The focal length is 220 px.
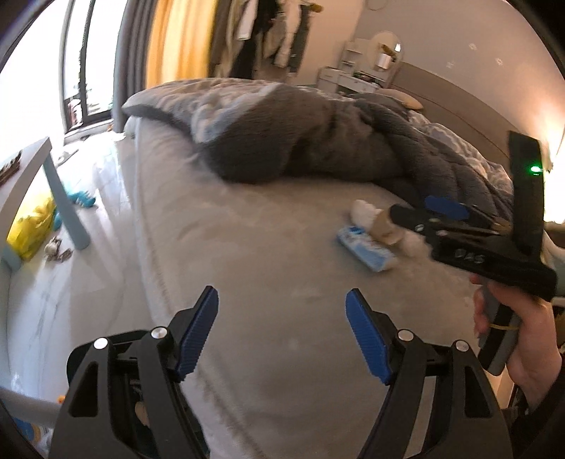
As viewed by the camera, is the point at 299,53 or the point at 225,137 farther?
the point at 299,53

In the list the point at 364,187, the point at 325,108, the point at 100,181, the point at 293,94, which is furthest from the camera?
the point at 100,181

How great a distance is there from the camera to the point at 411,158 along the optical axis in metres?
0.35

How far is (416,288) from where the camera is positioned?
0.721 feet

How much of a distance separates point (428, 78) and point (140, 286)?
7.766 ft

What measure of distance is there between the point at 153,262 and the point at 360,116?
0.41 m

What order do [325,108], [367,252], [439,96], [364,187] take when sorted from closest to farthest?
1. [367,252]
2. [325,108]
3. [364,187]
4. [439,96]

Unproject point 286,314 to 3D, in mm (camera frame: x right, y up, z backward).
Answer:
(5, -64, -166)

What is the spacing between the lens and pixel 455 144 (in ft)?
2.95

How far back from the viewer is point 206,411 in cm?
11.6

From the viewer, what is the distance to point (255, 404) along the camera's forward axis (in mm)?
115

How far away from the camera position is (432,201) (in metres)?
0.20

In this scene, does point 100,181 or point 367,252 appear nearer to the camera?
point 367,252

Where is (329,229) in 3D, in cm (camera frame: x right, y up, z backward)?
(5.9, 0.6, -26.2)

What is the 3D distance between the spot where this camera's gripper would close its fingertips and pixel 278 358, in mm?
56

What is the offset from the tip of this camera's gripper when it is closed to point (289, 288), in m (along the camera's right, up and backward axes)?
(0.008, -0.012, -0.054)

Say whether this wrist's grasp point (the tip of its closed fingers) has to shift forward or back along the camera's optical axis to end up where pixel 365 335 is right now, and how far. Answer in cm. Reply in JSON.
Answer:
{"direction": "back", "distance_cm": 4.8}

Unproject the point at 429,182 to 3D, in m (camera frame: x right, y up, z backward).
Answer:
(0.286, 0.101, -0.338)

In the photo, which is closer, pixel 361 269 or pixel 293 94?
pixel 361 269

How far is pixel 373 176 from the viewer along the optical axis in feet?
1.26

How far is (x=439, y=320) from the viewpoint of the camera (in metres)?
0.19

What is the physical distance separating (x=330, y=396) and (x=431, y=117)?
188.0 cm

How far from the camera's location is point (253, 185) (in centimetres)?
29.0

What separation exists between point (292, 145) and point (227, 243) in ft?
0.49

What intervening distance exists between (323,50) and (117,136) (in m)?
2.11

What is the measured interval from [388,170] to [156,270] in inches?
16.64

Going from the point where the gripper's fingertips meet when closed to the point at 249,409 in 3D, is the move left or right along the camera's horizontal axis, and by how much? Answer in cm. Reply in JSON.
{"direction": "left", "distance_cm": 2.2}
